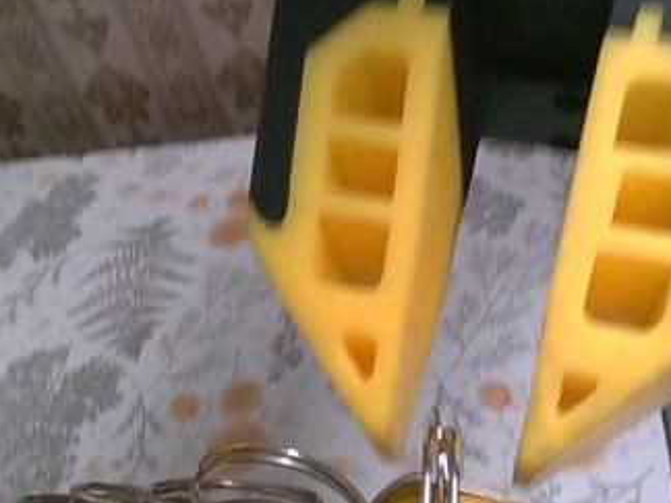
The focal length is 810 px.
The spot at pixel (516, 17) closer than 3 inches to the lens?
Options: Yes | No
No
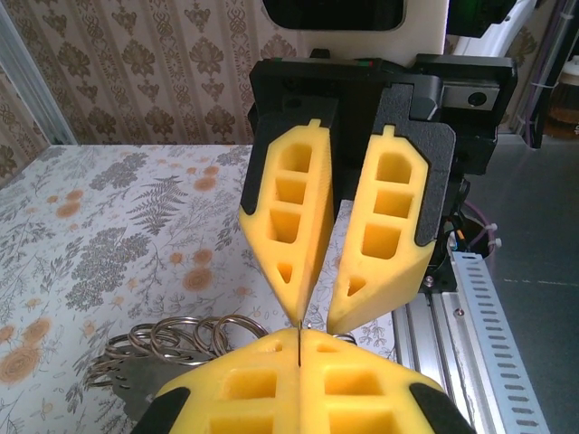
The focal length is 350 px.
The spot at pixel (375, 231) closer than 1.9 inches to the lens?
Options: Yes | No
No
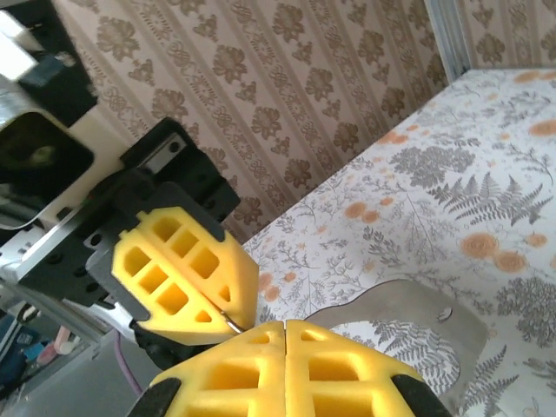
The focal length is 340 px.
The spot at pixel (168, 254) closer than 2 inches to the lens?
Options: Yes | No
No
